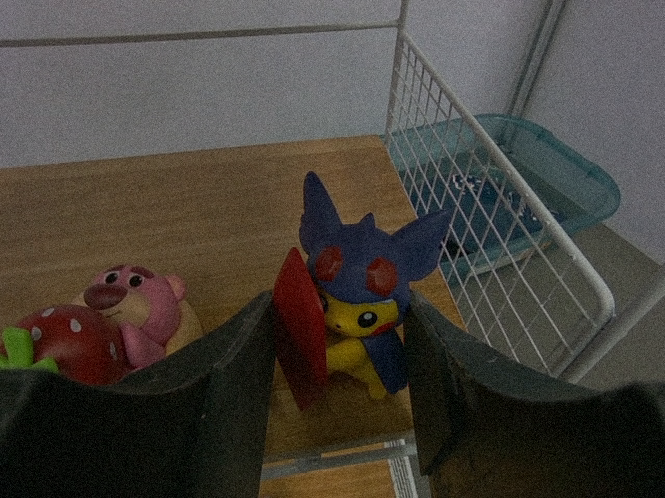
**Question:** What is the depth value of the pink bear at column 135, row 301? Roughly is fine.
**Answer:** Around 135 millimeters.

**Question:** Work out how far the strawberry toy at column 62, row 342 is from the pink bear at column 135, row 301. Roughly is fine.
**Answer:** Around 32 millimeters.

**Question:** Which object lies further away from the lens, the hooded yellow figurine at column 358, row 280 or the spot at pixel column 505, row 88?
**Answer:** The spot at pixel column 505, row 88.

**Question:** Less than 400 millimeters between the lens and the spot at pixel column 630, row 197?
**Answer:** No.

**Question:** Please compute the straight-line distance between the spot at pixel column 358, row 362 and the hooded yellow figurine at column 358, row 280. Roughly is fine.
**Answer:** Around 29 millimeters.

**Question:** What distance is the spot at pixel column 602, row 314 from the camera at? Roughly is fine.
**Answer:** Around 98 millimeters.

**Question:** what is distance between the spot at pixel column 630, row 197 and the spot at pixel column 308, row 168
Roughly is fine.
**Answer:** Around 584 millimeters.

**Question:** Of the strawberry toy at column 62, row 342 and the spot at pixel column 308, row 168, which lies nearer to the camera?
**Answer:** The strawberry toy at column 62, row 342.

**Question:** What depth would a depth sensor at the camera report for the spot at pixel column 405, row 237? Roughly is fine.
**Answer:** Around 116 millimeters.

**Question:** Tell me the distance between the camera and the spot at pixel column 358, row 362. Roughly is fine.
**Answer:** Around 124 millimeters.

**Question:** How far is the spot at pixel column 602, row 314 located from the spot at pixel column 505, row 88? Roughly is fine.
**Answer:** Around 713 millimeters.

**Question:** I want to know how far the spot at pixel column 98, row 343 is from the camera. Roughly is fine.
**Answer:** Around 110 millimeters.

